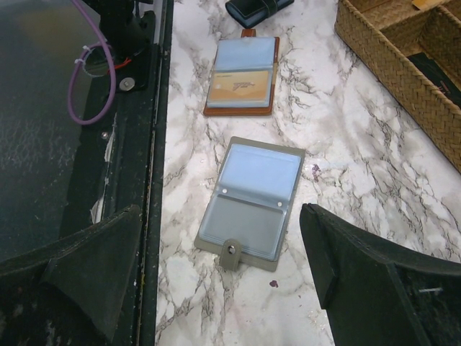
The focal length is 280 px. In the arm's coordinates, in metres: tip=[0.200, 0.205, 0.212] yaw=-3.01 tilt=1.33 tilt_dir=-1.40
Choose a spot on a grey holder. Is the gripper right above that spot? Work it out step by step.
Grey holder: at (243, 225)
Spot straight below the gripper: (256, 266)
Offset right in the image ≈ -0.013 m
Offset up in the image ≈ 0.047 m
Image right, in the arm's axes = (cos(yaw), sin(yaw)) = (cos(-3.01), sin(-3.01)) = (-0.991, -0.131)
Image up, in the arm's axes = (-sin(yaw), cos(yaw)) = (0.131, -0.991)
Move = offset right × image right + offset up × image up = -0.013 × (-0.991, -0.131) + 0.047 × (0.131, -0.991) = (0.019, -0.045) m
Goal = tip + move = (0.200, 0.205) + (0.019, -0.045) = (0.219, 0.160) m
Length of the move = √(0.019² + (-0.045)²) = 0.049 m
Lined up (within 0.02 m)? 0.049 ≥ 0.02, so no
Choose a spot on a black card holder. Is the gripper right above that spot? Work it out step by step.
Black card holder: at (248, 12)
Spot straight below the gripper: (256, 266)
Offset right in the image ≈ 0.010 m (measured in the arm's xy plane; from this camera angle, the point appears left of the landing spot)
Offset up in the image ≈ 0.413 m
Image right, in the arm's axes = (cos(yaw), sin(yaw)) = (cos(-3.01), sin(-3.01)) = (-0.991, -0.131)
Image up, in the arm's axes = (-sin(yaw), cos(yaw)) = (0.131, -0.991)
Move = offset right × image right + offset up × image up = 0.010 × (-0.991, -0.131) + 0.413 × (0.131, -0.991) = (0.044, -0.411) m
Goal = tip + move = (0.200, 0.205) + (0.044, -0.411) = (0.244, -0.206) m
Length of the move = √(0.044² + (-0.411)²) = 0.413 m
Lined up (within 0.02 m)? 0.413 ≥ 0.02, so no
